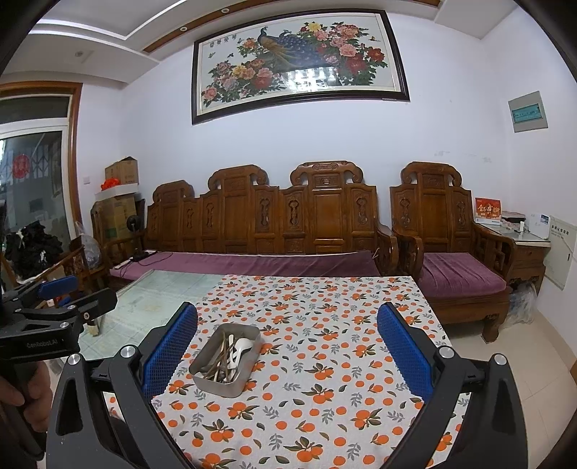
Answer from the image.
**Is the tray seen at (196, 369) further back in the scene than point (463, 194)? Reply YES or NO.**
NO

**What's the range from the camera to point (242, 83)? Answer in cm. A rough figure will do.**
Roughly 146 cm

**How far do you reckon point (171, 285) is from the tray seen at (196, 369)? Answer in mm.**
Roughly 613 mm

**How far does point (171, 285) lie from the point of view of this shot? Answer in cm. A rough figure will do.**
Roughly 93 cm

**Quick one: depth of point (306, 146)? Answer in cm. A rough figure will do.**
Roughly 152 cm

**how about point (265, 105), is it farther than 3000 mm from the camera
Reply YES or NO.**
NO

